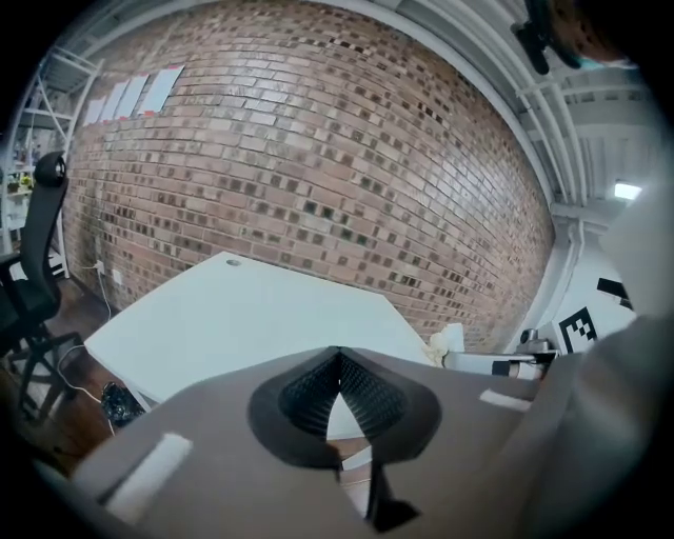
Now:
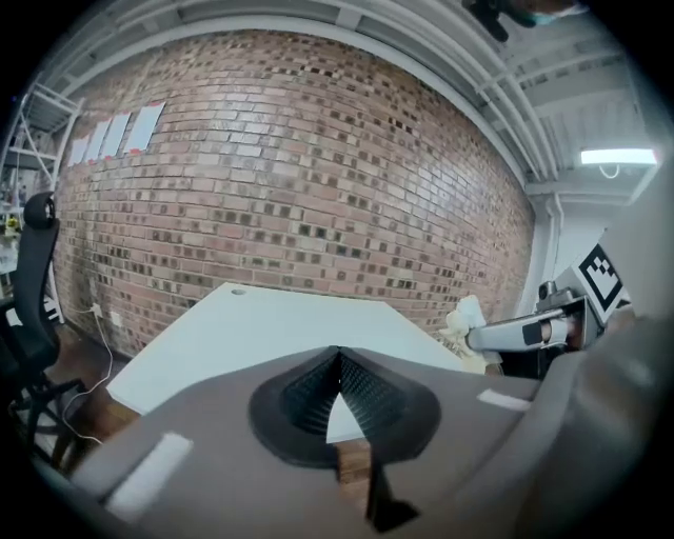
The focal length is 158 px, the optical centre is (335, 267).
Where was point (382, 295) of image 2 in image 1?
[383, 288]
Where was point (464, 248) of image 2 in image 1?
[478, 255]
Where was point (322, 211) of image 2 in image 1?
[332, 190]
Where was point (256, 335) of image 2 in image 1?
[238, 309]
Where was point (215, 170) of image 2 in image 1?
[225, 135]
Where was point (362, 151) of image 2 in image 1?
[385, 132]
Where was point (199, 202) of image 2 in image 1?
[206, 167]
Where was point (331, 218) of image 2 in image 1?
[340, 199]
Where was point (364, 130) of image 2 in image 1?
[390, 111]
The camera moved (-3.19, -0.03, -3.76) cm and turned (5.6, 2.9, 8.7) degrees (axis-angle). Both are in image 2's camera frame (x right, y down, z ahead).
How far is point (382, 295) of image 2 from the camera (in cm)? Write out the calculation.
In image 1: (383, 288)
Lens distortion: small
Without the rotation = (383, 288) rotated by (-5.6, -2.9, -8.7) degrees = (379, 297)
Shift in x = 379 − 382 = -3 px, too small to triangulate
Depth by eye ≈ 85.0 cm
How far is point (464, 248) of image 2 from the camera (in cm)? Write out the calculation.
In image 1: (478, 255)
Lens distortion: too large to triangulate
Depth by eye ≈ 98.0 cm
